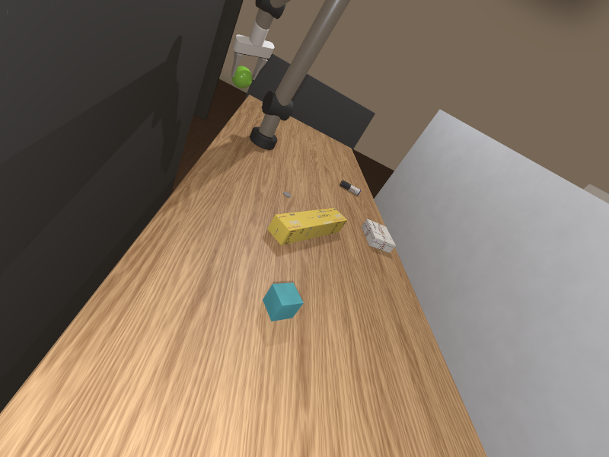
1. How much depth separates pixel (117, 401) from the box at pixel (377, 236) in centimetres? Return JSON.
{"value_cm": 45.3}
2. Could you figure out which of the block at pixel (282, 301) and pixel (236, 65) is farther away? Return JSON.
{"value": "pixel (236, 65)"}
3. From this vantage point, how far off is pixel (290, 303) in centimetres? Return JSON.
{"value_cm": 38.6}
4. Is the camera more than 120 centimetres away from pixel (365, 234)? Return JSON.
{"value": false}
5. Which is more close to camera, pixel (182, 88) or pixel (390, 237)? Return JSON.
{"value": "pixel (390, 237)"}
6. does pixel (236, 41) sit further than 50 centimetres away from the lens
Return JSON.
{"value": true}
